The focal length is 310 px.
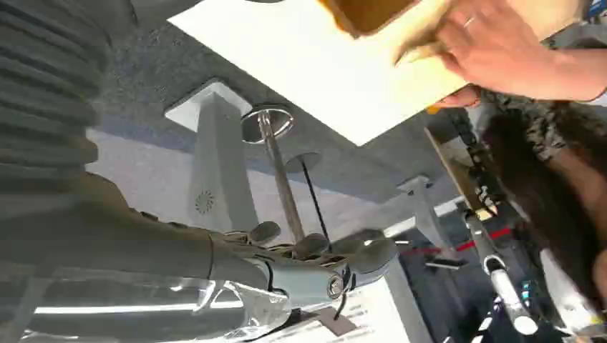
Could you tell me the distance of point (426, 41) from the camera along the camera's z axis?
0.413 meters

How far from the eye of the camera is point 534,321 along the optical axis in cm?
145.0

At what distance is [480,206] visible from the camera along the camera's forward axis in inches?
75.92

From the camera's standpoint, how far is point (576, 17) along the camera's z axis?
0.466 m

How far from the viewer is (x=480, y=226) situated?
1726 mm

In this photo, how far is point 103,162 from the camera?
66.11 inches

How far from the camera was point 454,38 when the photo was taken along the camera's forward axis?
38.0cm
